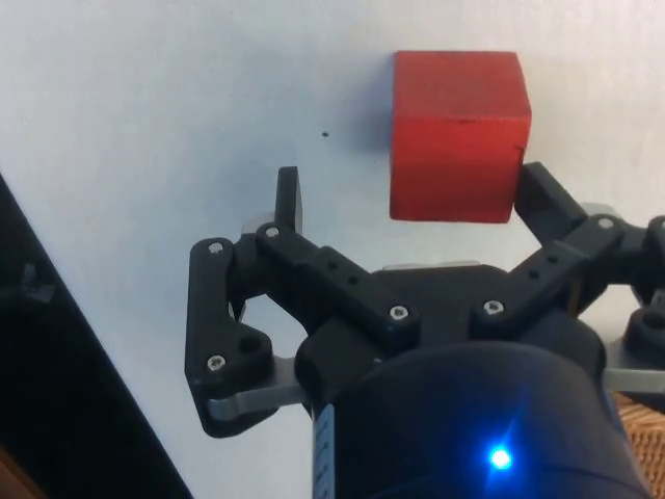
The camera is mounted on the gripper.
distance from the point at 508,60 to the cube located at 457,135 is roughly 57 millimeters
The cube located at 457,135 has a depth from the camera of 209 millimeters.
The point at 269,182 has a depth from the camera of 310 millimeters.
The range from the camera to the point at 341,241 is 333 millimeters.
